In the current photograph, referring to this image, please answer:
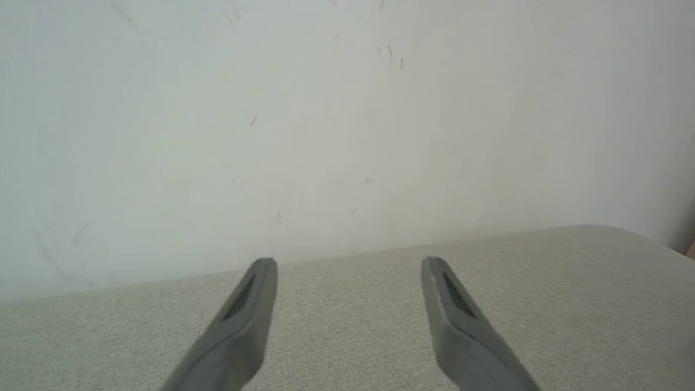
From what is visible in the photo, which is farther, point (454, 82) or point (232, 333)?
point (454, 82)

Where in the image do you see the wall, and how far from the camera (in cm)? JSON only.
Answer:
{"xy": [107, 103], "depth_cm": 37.6}

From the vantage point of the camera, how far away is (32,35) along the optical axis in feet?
1.10

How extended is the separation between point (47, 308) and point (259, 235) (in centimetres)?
23.2

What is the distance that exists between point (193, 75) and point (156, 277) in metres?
0.25

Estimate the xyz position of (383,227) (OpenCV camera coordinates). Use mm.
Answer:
(54, 49, 561)

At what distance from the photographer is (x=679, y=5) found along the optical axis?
57.3 centimetres

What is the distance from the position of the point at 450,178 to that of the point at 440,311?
1.666 feet

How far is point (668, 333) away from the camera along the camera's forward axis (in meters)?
0.31

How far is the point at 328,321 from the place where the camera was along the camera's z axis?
0.31 m

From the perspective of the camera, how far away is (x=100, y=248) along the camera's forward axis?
0.43 m

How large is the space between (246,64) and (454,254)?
31.0 cm

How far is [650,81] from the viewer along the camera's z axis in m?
0.63

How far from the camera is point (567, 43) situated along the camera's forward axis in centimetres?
53.3

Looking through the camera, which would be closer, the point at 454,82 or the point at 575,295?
the point at 575,295

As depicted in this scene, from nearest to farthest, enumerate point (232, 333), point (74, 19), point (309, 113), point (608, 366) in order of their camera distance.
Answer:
1. point (232, 333)
2. point (608, 366)
3. point (74, 19)
4. point (309, 113)

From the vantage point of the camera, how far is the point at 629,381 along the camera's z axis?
256 millimetres

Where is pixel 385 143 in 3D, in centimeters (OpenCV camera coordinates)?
(5.0, -6.9, 50.2)
